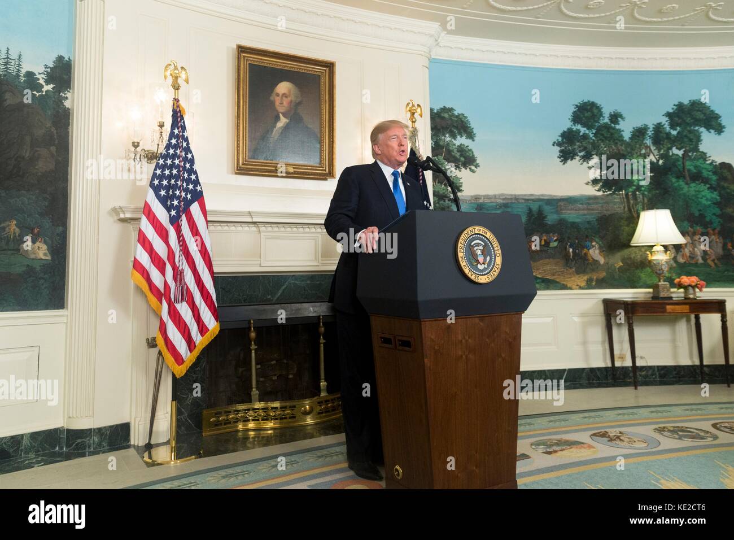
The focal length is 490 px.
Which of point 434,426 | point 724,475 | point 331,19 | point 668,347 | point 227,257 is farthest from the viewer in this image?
point 668,347

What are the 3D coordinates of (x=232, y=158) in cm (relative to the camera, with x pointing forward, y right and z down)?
(434, -118, -98)

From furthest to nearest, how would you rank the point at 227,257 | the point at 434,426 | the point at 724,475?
the point at 227,257 > the point at 724,475 > the point at 434,426

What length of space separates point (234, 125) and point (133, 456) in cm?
277

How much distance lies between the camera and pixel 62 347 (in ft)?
11.9

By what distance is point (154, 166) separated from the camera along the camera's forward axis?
3.64 metres

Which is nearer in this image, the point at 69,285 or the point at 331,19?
the point at 69,285

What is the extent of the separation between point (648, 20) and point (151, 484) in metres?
6.34

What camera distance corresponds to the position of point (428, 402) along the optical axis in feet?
6.32

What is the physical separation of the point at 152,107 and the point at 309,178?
143cm

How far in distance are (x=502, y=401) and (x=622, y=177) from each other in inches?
190

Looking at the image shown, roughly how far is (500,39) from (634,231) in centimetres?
276

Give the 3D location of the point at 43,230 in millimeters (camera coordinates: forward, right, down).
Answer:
(3607, -2364, -291)

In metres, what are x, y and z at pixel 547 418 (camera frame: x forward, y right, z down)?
(4.16, 1.53, 1.25)

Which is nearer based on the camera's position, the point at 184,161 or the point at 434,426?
the point at 434,426

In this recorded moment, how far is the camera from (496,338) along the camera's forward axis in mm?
2104

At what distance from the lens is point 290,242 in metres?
4.36

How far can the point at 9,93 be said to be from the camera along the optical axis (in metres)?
3.52

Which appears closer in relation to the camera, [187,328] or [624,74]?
[187,328]

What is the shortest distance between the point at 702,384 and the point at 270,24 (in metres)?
5.81

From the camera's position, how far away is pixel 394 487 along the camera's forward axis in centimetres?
223

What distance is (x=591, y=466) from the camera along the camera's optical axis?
2.87 meters

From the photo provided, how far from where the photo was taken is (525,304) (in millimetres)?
2166
